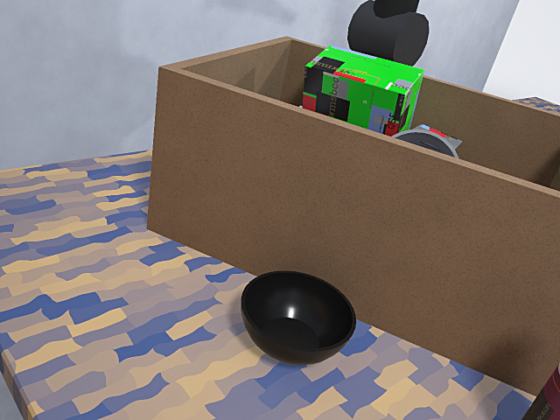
Of the box near [362, 90] and the bowl near [297, 317], which is a longer way from the camera? The box is more distant.
Of point [488, 267] and point [8, 76], which lies nearer to the camera? Point [488, 267], I think.
Can you see whether point [80, 169] or point [352, 368] is farther from the camera? I think point [80, 169].
Give me the depth of point [361, 318]. Report lengths in mm. About 446 mm.
Estimate the camera's range to point [312, 167]. Report lengths in mm. Depth: 405 mm.
Give me the range from the camera to point [405, 240]. Report lengths in mm. That's 399 mm.
how far between the bowl near [297, 317] and the box near [362, 90]
Report lengths in mm. About 264 mm apart.
